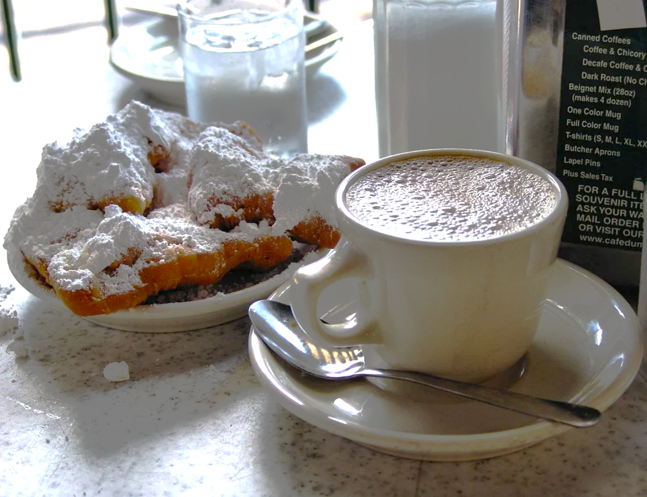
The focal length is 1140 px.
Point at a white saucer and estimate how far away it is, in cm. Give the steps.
Position in the image: (475, 428)
Edge pixels: (298, 415), (640, 347)
Size in the image = √((640 - 298)² + (415 - 347)²) = 349 px
Actual size ≈ 13.1 cm
Distance from the camera = focal length · actual size / size in the image = 1140 · 13.1 / 349 = 42.8 cm
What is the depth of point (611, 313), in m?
0.456
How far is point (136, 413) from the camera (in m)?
0.457
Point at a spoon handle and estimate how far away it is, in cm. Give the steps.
Position in the image: (499, 397)
Edge pixels: (360, 372), (598, 418)
Size in the image = √((598 - 360)² + (418 - 372)²) = 242 px
Actual size ≈ 8.6 cm
Distance from the camera = focal length · actual size / size in the image = 1140 · 8.6 / 242 = 40.5 cm
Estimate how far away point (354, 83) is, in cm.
80.7
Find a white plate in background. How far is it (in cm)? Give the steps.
Position in the image: (163, 59)
Edge pixels: (109, 59), (338, 49)
Size in the image = √((338 - 109)² + (59 - 49)²) = 229 px
Actual size ≈ 15.7 cm
Distance from the camera = focal length · actual size / size in the image = 1140 · 15.7 / 229 = 78.2 cm
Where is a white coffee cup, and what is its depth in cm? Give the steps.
Position in the image: (439, 275)
Edge pixels: (294, 312), (558, 244)
Size in the image = √((558 - 294)² + (312 - 244)²) = 273 px
Actual size ≈ 10.0 cm
Distance from the camera = focal length · actual size / size in the image = 1140 · 10.0 / 273 = 41.8 cm
